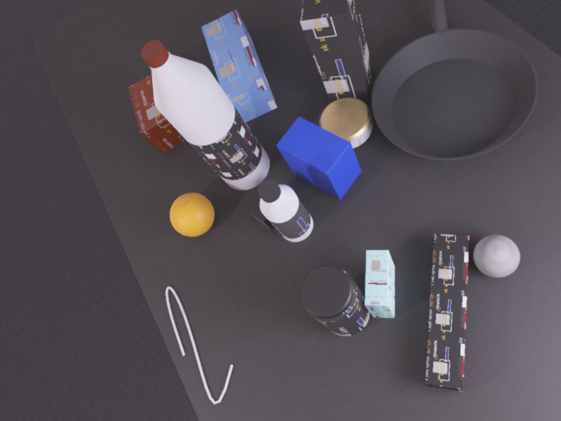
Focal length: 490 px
Distance from camera to the box at pixel (x=379, y=283): does it exceed 80 cm? (Y/N) -> N
Looking at this photo, is the ball at pixel (x=496, y=256) farther from the camera than the spot at (x=307, y=186)? (Y/N) -> N
Distance of the can at pixel (x=348, y=120) from the lens? -> Its depth is about 79.9 cm.
What's the depth of the spot at (x=104, y=241) in this frame? -> It's 199.1 cm away.
What's the camera depth reading for the spot at (x=454, y=338)? -> Approximately 61.9 cm.
Determine whether the spot at (x=457, y=71) is positioned farther from the camera than the bottle at pixel (x=205, y=117). (Y/N) -> Y
